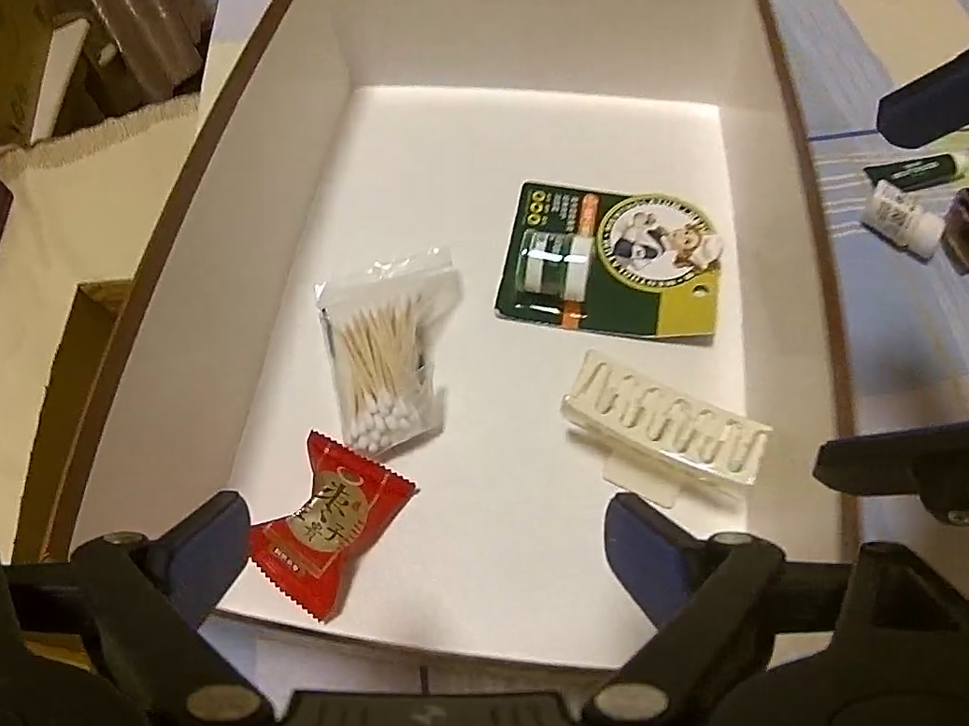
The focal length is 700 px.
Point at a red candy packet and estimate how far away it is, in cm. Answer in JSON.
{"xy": [331, 527], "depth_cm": 27.7}
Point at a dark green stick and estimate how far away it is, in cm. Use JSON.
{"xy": [912, 171], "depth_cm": 34.5}
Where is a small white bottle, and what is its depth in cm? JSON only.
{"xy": [901, 216], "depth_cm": 31.8}
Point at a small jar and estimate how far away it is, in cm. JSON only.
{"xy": [608, 261], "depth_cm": 34.9}
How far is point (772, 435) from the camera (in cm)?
25.2
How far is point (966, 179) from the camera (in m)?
0.348
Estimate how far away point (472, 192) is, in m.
0.384
